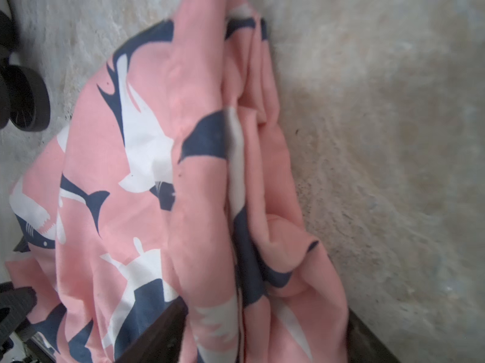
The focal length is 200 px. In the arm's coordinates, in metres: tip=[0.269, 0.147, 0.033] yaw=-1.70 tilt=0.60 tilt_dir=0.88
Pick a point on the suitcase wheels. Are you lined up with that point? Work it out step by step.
Suitcase wheels: pixel (19, 100)
Where the gripper would land if it went straight down: (250, 311)
Error right in the image ≈ -0.237 m
Error up in the image ≈ 0.116 m
Image right, in the arm's axes = (cos(yaw), sin(yaw)) = (cos(-1.70), sin(-1.70)) = (-0.129, -0.992)
Image up, in the arm's axes = (-sin(yaw), cos(yaw)) = (0.992, -0.129)
Move = error right * image right + error up * image up = -0.237 * (-0.129, -0.992) + 0.116 * (0.992, -0.129) = (0.146, 0.220) m
Target = tip + move = (0.269, 0.147) + (0.146, 0.220) = (0.415, 0.367) m
Length of the move = sqrt(0.146^2 + 0.220^2) = 0.264 m
Lined up (within 0.02 m)? 0.264 >= 0.02, so no
